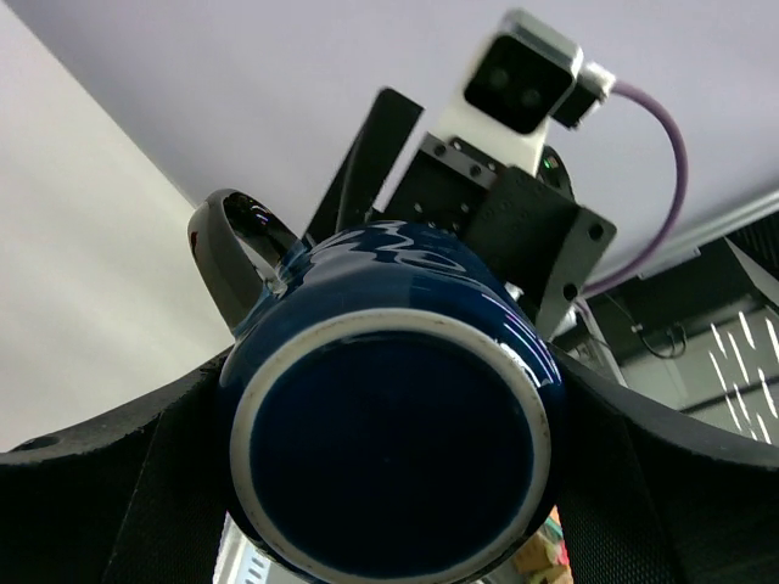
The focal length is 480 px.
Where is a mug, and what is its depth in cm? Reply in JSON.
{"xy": [391, 398], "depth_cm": 10.1}
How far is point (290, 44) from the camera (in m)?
0.638
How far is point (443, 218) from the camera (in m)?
0.243
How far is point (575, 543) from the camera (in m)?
0.113
